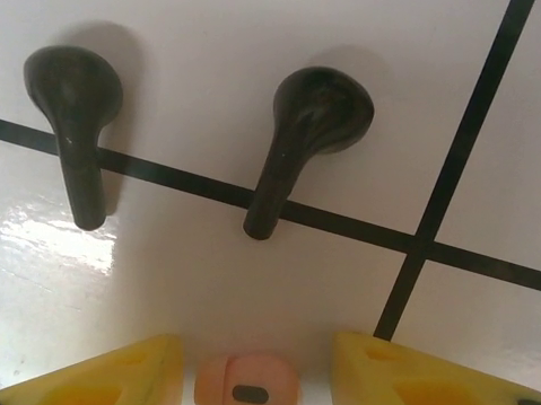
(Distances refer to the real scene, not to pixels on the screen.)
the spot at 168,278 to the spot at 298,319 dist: 3cm.
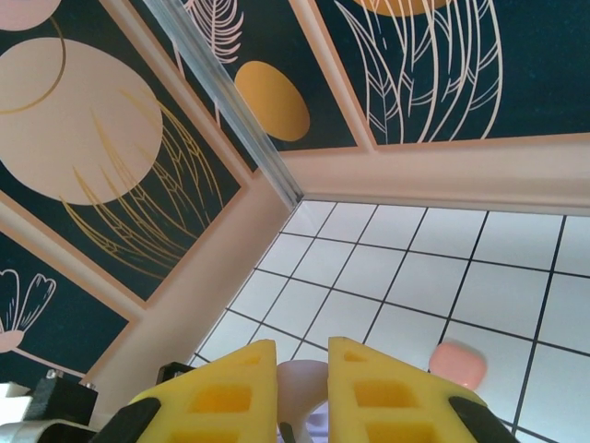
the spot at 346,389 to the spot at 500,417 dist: 42cm.
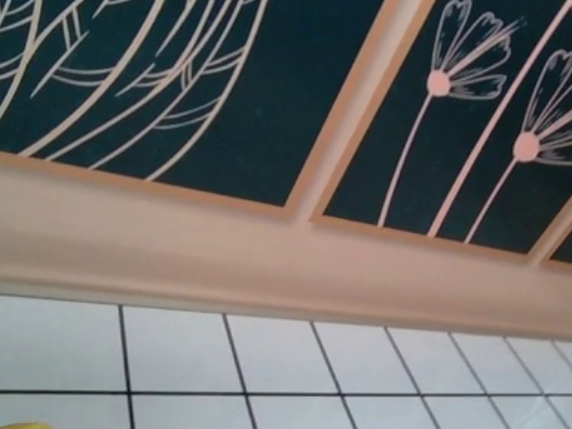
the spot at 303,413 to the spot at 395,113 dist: 29cm.
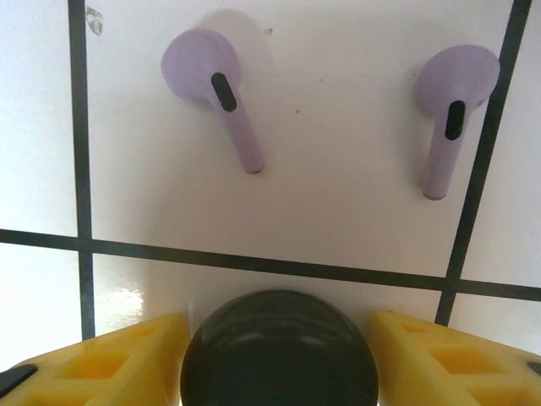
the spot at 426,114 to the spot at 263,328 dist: 6cm.
